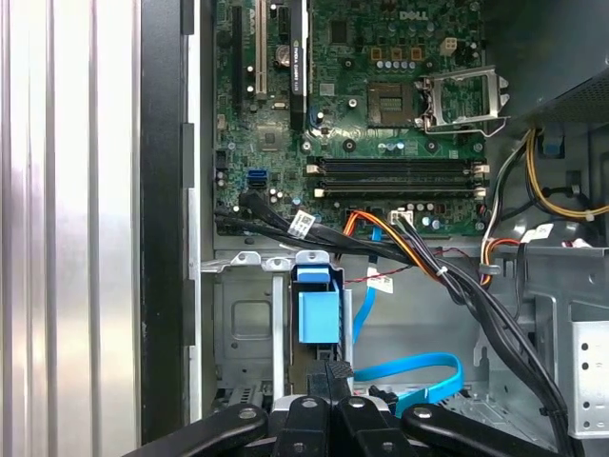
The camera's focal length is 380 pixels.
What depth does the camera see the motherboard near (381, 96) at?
Estimated at 339 mm.
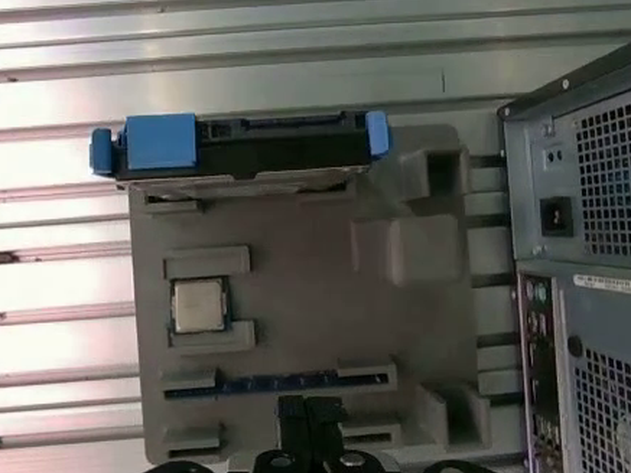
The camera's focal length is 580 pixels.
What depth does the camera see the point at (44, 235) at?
Estimated at 363 mm.
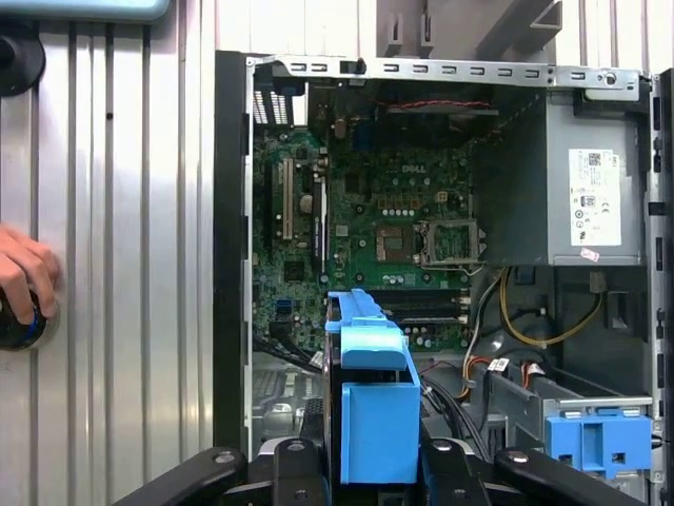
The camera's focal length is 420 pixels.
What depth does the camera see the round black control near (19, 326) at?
Estimated at 414 mm.
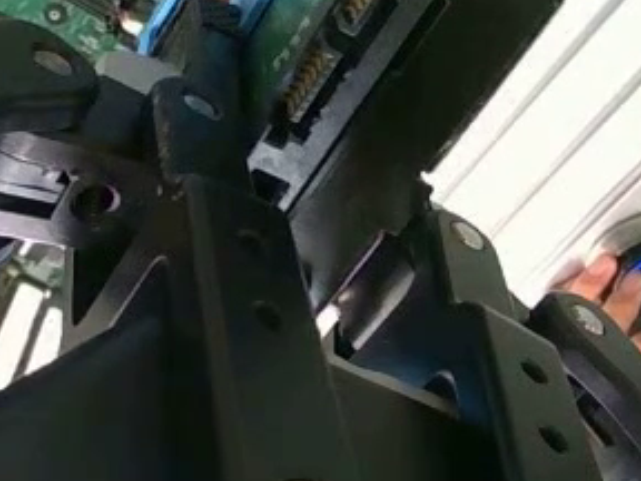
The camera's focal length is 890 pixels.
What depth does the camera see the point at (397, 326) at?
Estimated at 123 mm.
